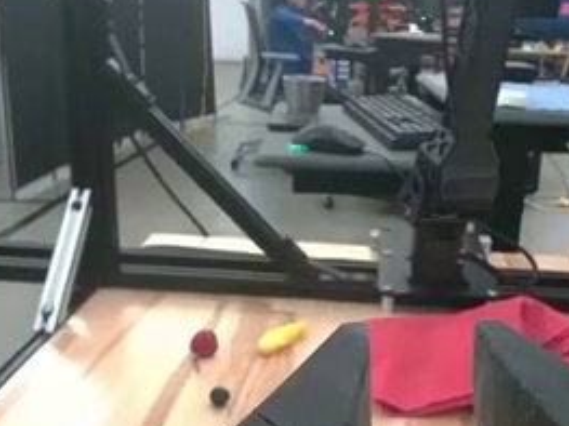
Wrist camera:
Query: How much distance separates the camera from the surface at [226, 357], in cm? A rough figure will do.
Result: 63 centimeters
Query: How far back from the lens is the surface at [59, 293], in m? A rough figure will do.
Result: 0.69 meters
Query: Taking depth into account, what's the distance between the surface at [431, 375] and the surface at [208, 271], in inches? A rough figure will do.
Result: 12 inches
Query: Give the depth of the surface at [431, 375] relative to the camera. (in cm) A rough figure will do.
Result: 56 centimeters
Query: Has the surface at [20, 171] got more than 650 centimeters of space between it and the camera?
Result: no
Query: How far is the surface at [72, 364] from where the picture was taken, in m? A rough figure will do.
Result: 0.62 meters
